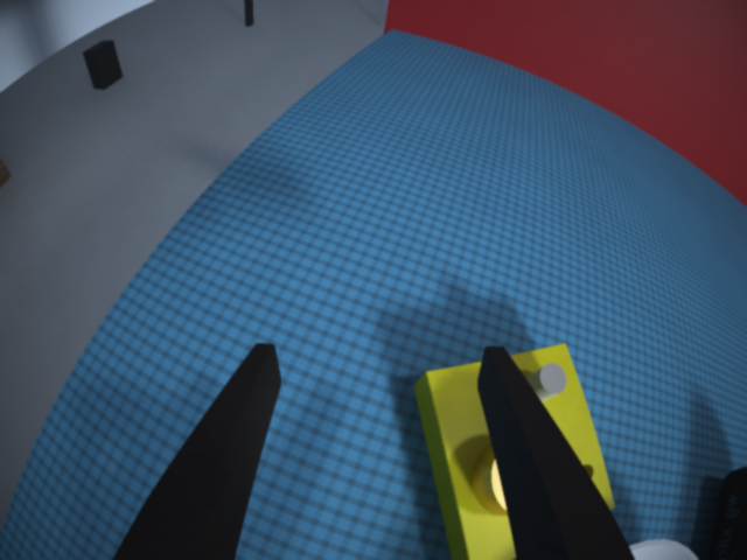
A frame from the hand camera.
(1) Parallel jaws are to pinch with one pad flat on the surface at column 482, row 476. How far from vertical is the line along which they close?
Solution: about 90 degrees
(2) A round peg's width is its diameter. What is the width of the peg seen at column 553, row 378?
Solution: about 1.5 centimeters
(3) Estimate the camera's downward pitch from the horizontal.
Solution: about 57 degrees
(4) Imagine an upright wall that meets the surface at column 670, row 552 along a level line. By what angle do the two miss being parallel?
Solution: about 24 degrees
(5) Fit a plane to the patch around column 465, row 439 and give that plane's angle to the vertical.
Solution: about 90 degrees
